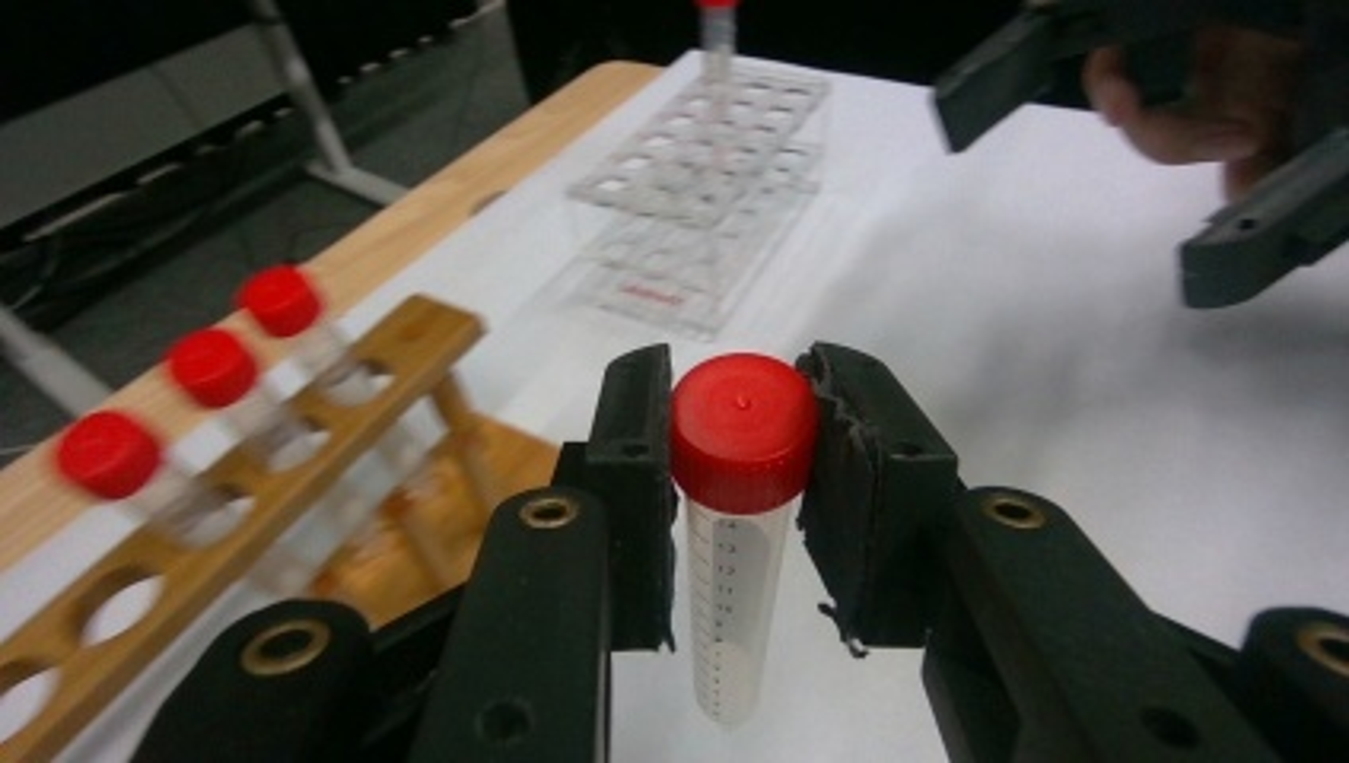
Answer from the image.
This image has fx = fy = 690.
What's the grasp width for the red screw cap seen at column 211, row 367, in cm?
2.2 cm
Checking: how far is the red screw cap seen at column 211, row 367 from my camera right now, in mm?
179 mm
